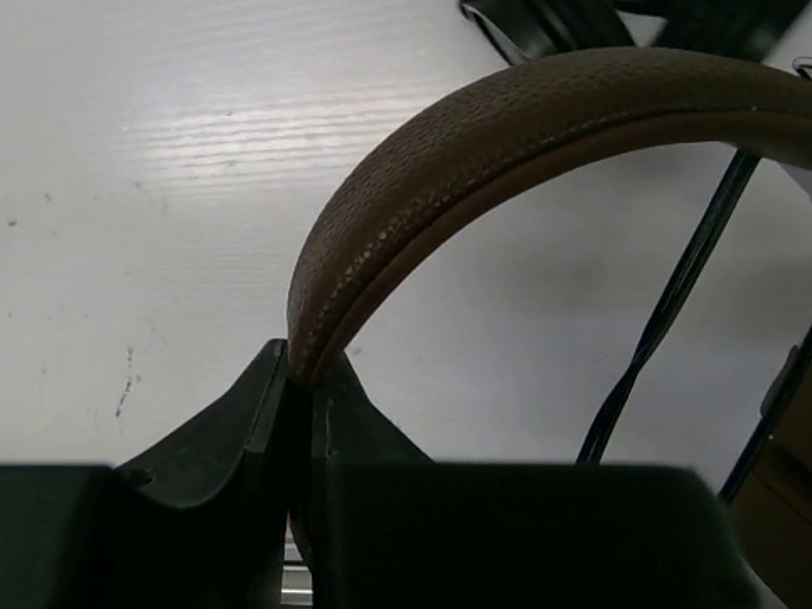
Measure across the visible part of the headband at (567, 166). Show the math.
Physical size ≈ 9.1 cm
Edges: (294, 269), (802, 79)
Size in pixels = √((802 − 294)² + (269 − 79)²) = 542 px
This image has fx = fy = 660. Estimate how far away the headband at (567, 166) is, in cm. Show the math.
Distance from the camera = focal length × physical size / size in pixels = 660 × 9.1 / 542 = 11.1 cm
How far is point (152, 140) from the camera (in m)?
0.321
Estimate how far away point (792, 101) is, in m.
0.104
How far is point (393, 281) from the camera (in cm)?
10.8
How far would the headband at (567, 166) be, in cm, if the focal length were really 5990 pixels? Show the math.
Distance from the camera = focal length × physical size / size in pixels = 5990 × 9.1 / 542 = 100.6 cm
